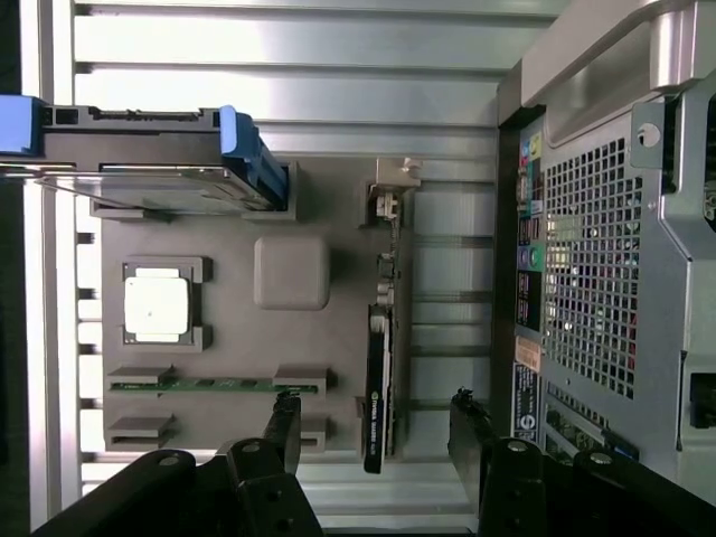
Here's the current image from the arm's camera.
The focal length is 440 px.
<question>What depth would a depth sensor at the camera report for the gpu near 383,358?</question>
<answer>Close to 0.238 metres.</answer>
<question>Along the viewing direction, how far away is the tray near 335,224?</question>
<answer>0.310 metres from the camera.</answer>
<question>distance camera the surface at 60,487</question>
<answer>Depth: 0.321 metres.</answer>
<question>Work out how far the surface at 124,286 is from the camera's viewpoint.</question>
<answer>It's roughly 0.304 metres from the lens.</answer>
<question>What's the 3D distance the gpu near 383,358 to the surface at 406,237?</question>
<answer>The distance is about 0.107 metres.</answer>
